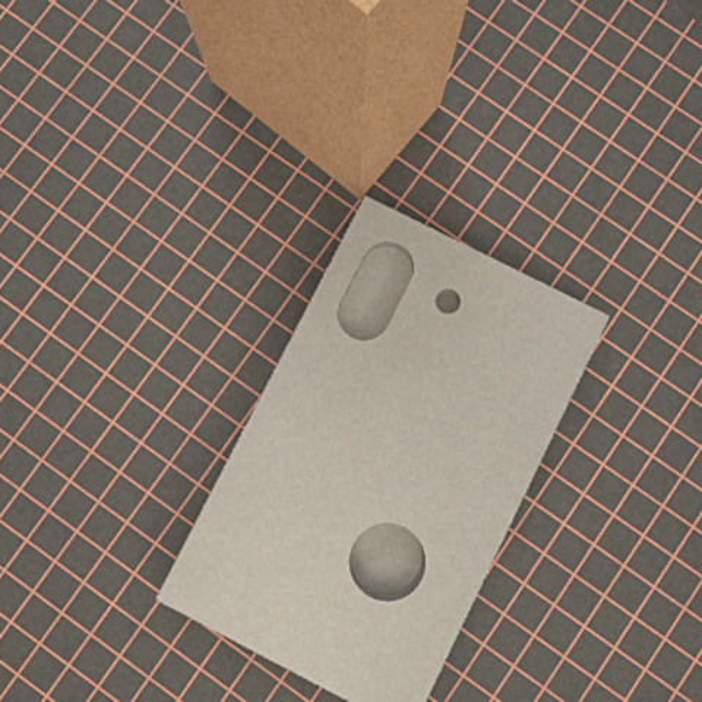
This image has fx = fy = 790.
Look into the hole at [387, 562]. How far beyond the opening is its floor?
1.8 centimeters
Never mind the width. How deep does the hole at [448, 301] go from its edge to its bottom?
1.1 centimeters
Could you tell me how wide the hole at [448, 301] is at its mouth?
1.1 centimeters
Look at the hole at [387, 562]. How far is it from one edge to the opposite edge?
3.1 centimeters
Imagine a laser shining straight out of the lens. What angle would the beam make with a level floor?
84 deg
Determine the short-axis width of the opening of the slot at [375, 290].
2.3 centimeters
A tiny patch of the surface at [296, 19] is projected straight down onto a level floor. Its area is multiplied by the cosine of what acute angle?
90 deg
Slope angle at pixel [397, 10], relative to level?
90 deg
